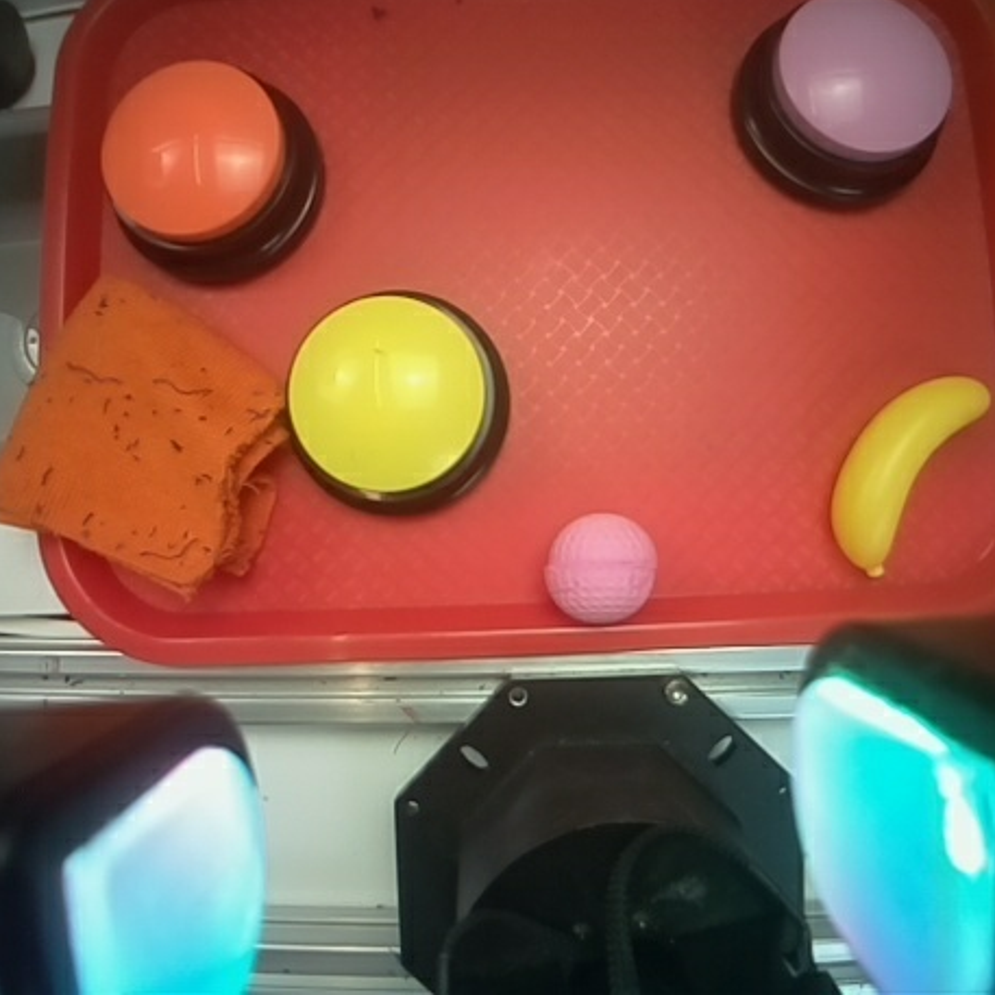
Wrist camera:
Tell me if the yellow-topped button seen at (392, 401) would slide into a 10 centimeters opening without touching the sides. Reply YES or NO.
YES
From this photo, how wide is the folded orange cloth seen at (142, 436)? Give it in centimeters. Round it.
10
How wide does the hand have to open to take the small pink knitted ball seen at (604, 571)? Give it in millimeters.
40
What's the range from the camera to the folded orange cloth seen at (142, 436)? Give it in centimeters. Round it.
25
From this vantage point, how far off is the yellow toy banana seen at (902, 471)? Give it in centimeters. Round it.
27
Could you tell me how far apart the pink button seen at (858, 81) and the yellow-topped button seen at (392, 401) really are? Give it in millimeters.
213
